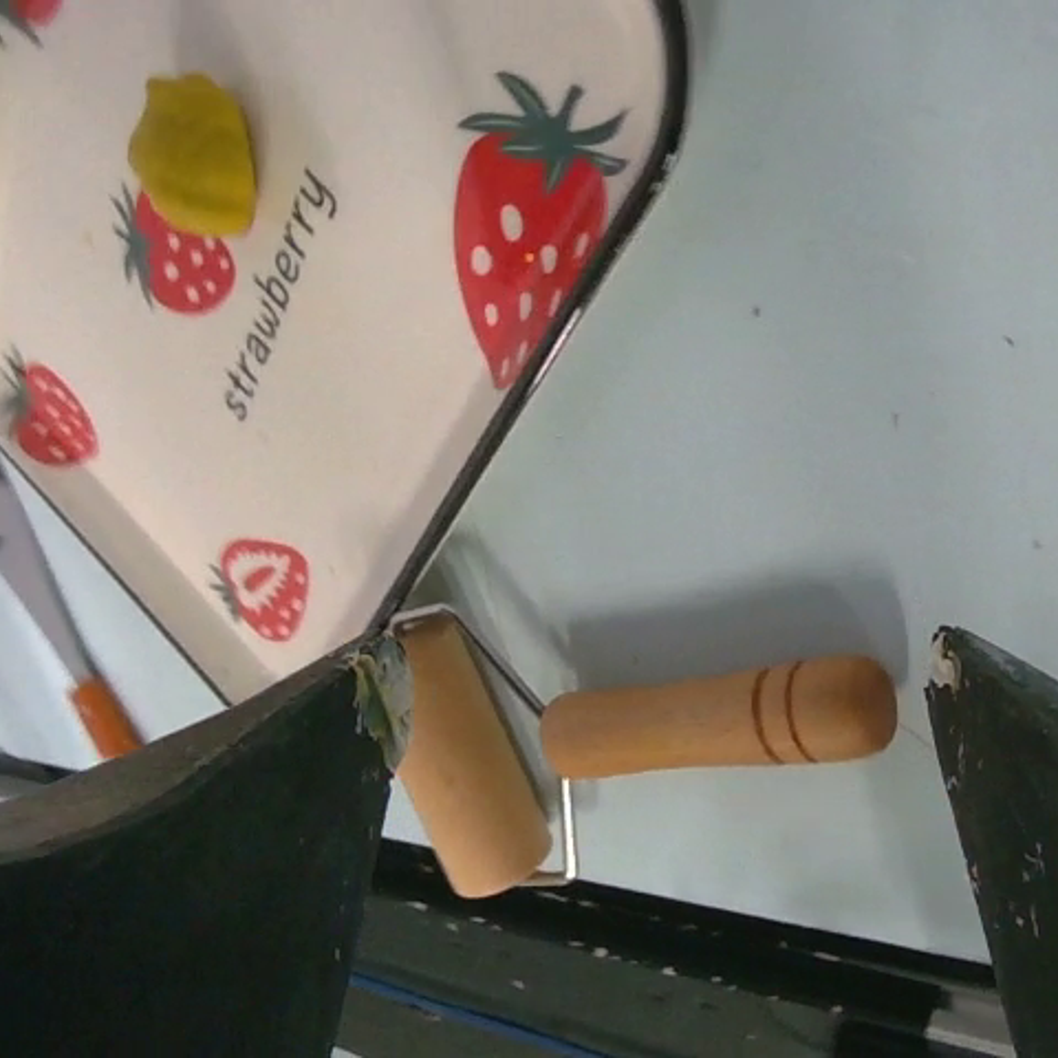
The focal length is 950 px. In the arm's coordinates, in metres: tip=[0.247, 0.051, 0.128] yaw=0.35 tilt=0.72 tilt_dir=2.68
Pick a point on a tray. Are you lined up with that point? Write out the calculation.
Tray: pixel (250, 395)
Going straight down, the gripper lands at: (897, 455)
Offset right in the image ≈ -0.244 m
Offset up in the image ≈ -0.013 m (measured parallel to the ground, though from here the point appears above the landing spot)
Image right, in the arm's axes = (cos(yaw), sin(yaw)) = (cos(0.35), sin(0.35)) = (0.939, 0.343)
Image up, in the arm's axes = (-sin(yaw), cos(yaw)) = (-0.343, 0.939)
Move = offset right × image right + offset up × image up = -0.244 × (0.939, 0.343) + (-0.013) × (-0.343, 0.939) = (-0.225, -0.096) m
New position = tip + move = (0.247, 0.051) + (-0.225, -0.096) = (0.022, -0.045) m
Length of the move = √((-0.225)² + (-0.096)²) = 0.245 m
Lined up (within 0.02 m)? 0.245 ≥ 0.02, so no
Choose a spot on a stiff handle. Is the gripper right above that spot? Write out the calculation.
Stiff handle: pixel (807, 710)
Going straight down, the gripper lands at: (897, 455)
Offset right in the image ≈ -0.010 m
Offset up in the image ≈ -0.066 m
Image right, in the arm's axes = (cos(yaw), sin(yaw)) = (cos(0.35), sin(0.35)) = (0.939, 0.343)
Image up, in the arm's axes = (-sin(yaw), cos(yaw)) = (-0.343, 0.939)
Move = offset right × image right + offset up × image up = -0.010 × (0.939, 0.343) + (-0.066) × (-0.343, 0.939) = (0.013, -0.065) m
New position = tip + move = (0.247, 0.051) + (0.013, -0.065) = (0.260, -0.014) m
Length of the move = √(0.013² + (-0.065)²) = 0.066 m
Lined up (within 0.02 m)? 0.066 ≥ 0.02, so no
